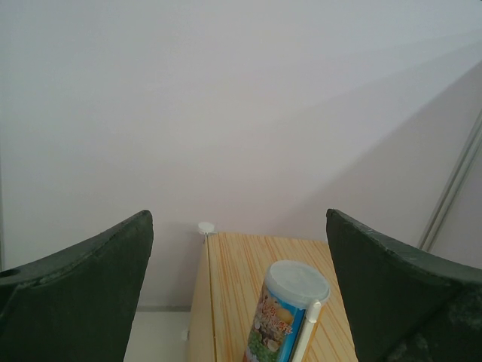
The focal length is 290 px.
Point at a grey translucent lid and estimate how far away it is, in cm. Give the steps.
Pixel: (295, 282)
Edges: (268, 270), (327, 297)
Size in pixels = √((327 − 268)² + (297 − 270)²) = 65 px
Real size ≈ 6.0 cm
Depth = focal length × real size ÷ size in pixels = 290 × 6.0 ÷ 65 = 26.8 cm
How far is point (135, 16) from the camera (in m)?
0.555
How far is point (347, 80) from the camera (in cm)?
69.4
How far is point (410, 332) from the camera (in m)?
0.076
